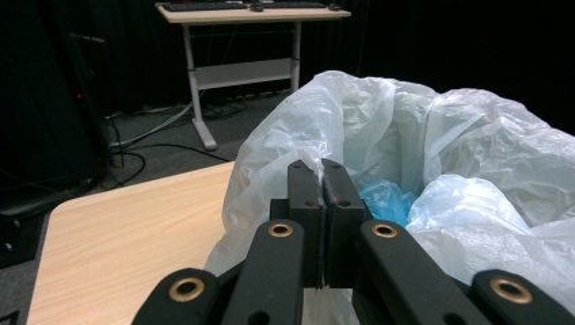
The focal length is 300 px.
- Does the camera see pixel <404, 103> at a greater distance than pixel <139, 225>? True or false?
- False.
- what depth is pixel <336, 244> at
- 0.079 m.
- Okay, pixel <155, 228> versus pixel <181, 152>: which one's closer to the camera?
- Pixel <155, 228>.
